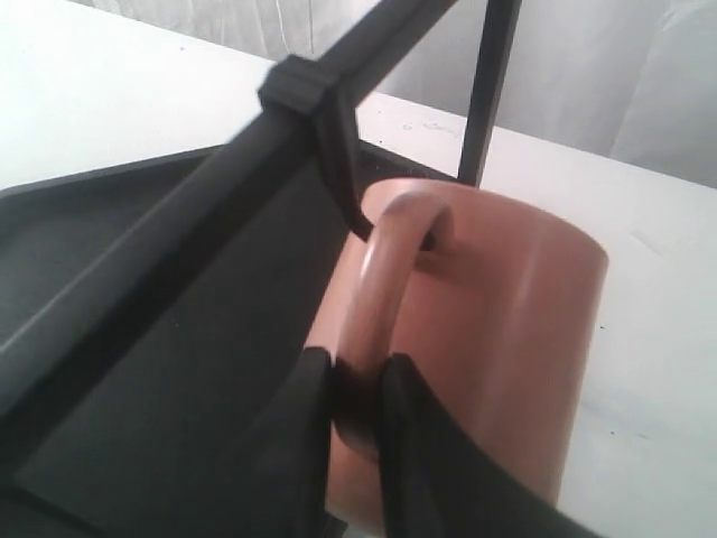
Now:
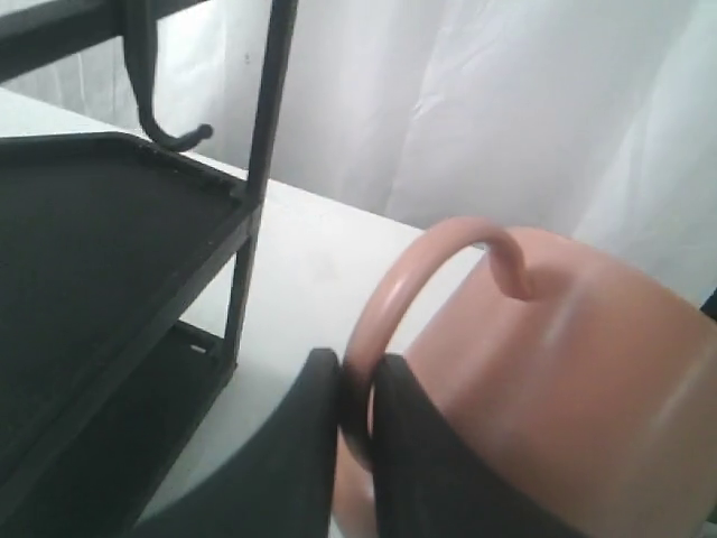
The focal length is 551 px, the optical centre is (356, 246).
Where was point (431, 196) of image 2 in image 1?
[677, 128]
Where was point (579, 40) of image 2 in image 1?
out of view
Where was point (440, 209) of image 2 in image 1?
[688, 142]
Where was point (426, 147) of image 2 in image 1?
[674, 67]
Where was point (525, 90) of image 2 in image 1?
out of view
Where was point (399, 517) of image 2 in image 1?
on the gripper
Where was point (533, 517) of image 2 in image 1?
on the gripper
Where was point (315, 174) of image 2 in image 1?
[524, 105]
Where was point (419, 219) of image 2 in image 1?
[657, 155]
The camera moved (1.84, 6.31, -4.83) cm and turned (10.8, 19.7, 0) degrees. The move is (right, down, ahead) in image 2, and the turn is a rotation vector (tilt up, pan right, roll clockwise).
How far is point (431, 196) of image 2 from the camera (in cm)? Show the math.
Same point in image 1: (677, 128)
Lens distortion: small
Without the rotation = (677, 128) rotated by (-10.8, -19.7, 0) degrees = (454, 242)
Parallax in y = 242 - 196 = 46 px
Pixels from centre = 242 - 246 = -4 px
Depth = (focal length × move down - pixels from centre × move ahead) / parallax = (551 × 6.31 - (-4) × (-4.83)) / 46 = (3476.81 - 19.32) / 46 = 3457.49 / 46 = 75.2 cm
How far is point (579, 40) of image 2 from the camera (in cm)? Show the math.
Same point in image 1: out of view, so can't triangulate
Depth by eye ≈ 59.0 cm
